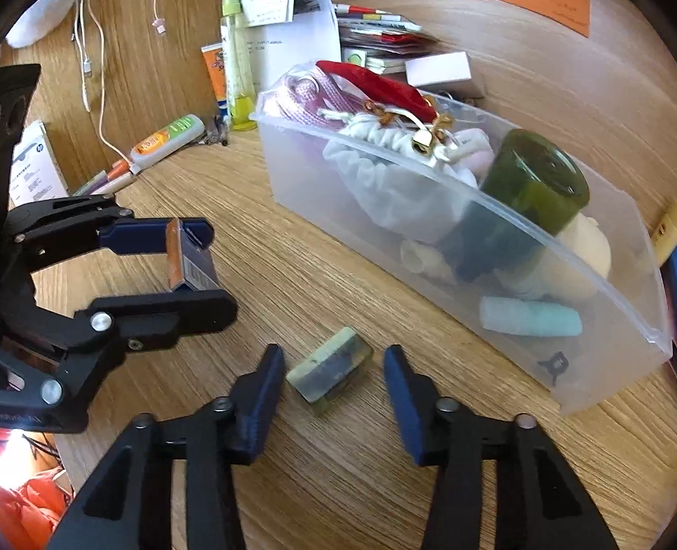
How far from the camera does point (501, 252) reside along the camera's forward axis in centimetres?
9.2

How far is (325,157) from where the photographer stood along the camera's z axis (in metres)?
0.133

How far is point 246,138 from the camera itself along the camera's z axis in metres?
0.303

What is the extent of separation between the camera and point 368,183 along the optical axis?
0.409 feet

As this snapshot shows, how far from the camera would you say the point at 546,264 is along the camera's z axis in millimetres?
78

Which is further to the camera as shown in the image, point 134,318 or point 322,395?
point 322,395

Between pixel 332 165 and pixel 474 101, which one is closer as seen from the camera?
pixel 332 165

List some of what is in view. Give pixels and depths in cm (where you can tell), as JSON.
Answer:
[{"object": "clear plastic bin", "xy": [603, 345]}, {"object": "small green block", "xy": [332, 375], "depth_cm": 9.9}, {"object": "pack", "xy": [193, 265], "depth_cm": 9.5}]

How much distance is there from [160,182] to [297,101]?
0.659 feet

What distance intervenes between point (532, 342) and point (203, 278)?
14.6cm

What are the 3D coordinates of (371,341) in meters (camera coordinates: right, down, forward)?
(0.016, 0.033, 0.133)

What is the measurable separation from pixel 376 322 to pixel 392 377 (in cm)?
4.1

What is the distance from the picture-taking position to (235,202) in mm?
209

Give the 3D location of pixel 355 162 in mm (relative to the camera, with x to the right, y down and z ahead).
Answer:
(8, -52, 120)

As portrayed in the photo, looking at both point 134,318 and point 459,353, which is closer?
point 134,318

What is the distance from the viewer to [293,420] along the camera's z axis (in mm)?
107

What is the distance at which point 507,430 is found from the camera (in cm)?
6.4

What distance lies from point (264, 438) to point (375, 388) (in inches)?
2.37
